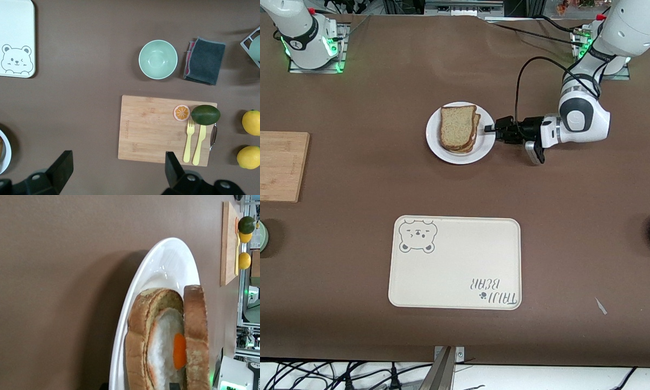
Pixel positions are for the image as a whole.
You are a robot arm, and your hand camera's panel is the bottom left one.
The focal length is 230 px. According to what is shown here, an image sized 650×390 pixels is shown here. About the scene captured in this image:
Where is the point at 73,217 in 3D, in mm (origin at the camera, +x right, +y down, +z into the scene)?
(-34, -46, 147)

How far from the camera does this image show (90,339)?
16.4 cm

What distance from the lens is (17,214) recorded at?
116mm

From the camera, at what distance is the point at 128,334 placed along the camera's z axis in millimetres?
196

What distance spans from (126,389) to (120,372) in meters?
0.021

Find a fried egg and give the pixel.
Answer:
[165, 348]

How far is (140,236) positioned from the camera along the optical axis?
224 millimetres

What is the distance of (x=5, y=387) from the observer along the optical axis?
0.112 metres

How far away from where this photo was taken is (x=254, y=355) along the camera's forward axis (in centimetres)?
129.6

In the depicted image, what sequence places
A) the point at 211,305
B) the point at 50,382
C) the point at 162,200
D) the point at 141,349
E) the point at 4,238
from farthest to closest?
the point at 211,305 > the point at 162,200 > the point at 141,349 > the point at 50,382 > the point at 4,238

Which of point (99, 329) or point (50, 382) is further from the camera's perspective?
point (99, 329)

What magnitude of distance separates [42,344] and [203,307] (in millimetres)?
119

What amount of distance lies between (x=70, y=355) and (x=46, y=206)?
8.8cm

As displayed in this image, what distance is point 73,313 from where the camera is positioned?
150 mm

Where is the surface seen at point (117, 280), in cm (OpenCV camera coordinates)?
(-1.0, -1.0, 19.2)

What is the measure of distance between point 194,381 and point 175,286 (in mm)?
122

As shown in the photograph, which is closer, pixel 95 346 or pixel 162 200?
pixel 95 346

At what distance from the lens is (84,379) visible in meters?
0.160
